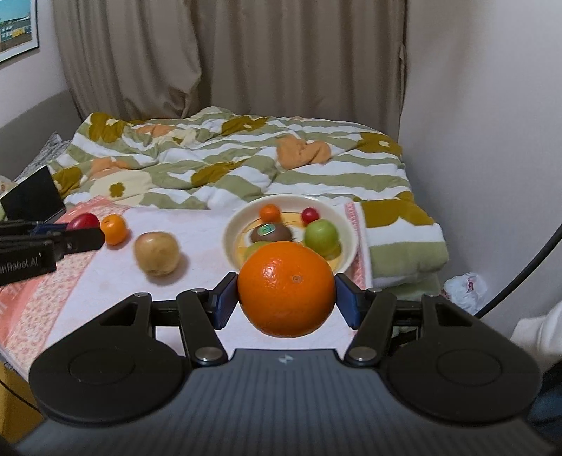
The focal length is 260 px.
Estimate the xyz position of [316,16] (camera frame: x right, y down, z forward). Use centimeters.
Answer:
(16.6, -103.0, 105.8)

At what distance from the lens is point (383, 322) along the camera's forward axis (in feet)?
0.235

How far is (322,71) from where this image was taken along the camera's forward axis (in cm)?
127.3

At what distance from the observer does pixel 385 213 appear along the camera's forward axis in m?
0.597

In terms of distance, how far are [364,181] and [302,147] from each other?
303 mm

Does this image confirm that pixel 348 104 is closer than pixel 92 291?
No

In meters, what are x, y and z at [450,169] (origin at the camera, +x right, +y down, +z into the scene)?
(0.601, -0.170, 0.807)

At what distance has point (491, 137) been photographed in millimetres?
551

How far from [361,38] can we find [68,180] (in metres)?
1.615

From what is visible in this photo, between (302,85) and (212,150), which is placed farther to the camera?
(302,85)

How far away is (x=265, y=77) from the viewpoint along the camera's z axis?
1338 mm

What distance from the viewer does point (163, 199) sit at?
0.807 meters

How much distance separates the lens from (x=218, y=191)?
763 millimetres

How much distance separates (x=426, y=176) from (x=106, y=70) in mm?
1900

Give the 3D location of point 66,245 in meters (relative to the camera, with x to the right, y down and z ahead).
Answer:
(-0.130, 0.018, 0.116)

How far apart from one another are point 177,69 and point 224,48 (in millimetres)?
284

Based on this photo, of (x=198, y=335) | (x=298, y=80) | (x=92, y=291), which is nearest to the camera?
(x=198, y=335)

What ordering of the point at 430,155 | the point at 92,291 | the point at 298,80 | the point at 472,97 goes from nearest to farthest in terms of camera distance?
the point at 92,291, the point at 472,97, the point at 430,155, the point at 298,80

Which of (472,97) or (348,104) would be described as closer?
(472,97)

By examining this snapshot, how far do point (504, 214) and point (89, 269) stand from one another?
950mm

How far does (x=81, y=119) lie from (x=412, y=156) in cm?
213.5

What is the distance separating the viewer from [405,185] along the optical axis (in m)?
0.827

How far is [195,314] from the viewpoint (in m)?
0.079
